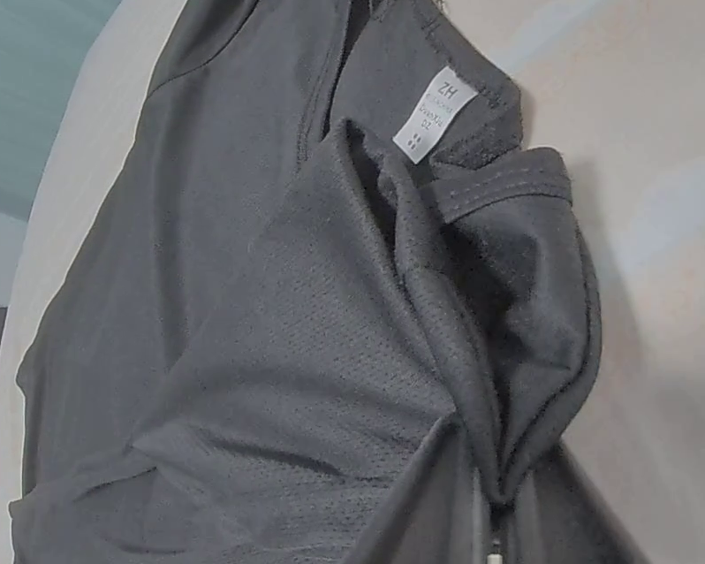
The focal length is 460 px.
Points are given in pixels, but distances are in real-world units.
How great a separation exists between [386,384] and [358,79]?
124 mm

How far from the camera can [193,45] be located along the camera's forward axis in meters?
0.297

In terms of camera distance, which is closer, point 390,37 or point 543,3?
point 543,3

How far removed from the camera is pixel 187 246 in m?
0.251

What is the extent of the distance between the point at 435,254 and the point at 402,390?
0.108 feet

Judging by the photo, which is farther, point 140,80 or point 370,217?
point 140,80

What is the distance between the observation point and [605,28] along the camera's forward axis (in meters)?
0.102

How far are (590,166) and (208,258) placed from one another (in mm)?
187

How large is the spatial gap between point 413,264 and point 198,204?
182 mm

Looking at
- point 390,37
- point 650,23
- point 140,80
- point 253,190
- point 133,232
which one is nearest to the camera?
point 650,23

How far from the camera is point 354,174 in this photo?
0.123m

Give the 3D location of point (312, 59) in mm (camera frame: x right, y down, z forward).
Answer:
(-23, -101, 200)

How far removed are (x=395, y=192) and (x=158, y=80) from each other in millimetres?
284

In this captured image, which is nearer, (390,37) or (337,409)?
(337,409)

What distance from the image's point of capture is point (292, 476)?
14.5 cm

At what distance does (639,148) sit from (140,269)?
0.950ft

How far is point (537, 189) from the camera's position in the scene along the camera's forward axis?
0.309 feet

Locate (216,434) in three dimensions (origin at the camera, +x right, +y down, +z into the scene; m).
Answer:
(-0.049, 0.054, 0.166)

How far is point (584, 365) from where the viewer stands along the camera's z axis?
9.0cm

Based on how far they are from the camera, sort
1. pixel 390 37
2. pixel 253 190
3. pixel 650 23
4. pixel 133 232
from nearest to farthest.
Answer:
pixel 650 23 → pixel 390 37 → pixel 253 190 → pixel 133 232

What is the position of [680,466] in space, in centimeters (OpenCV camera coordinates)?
(6.3, 4.1, 7.7)

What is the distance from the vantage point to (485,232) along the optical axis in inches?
4.05

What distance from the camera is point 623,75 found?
96 millimetres
